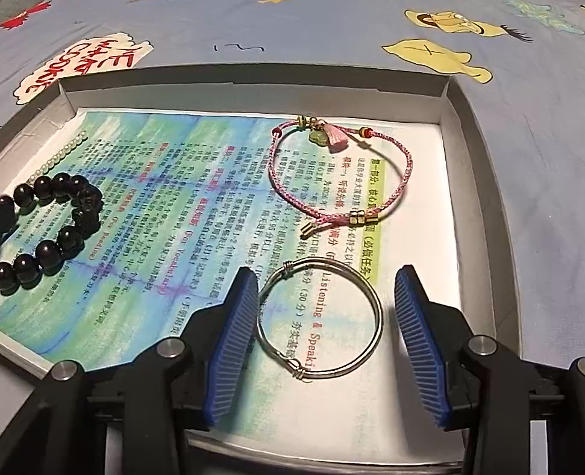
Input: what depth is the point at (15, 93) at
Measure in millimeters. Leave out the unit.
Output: 294
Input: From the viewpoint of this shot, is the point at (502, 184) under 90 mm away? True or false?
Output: False.
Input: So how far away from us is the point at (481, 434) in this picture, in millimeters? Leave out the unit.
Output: 55
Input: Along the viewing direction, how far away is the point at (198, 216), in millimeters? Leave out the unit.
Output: 175
